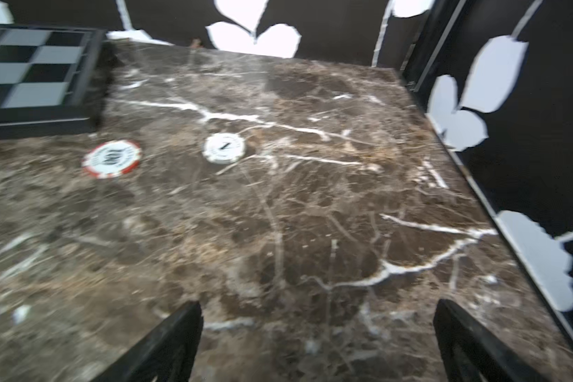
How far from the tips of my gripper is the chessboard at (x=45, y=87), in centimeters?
About 28.2 centimeters
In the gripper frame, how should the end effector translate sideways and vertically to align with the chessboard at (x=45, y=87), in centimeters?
Left: 23.2 centimeters, up: 6.4 centimeters
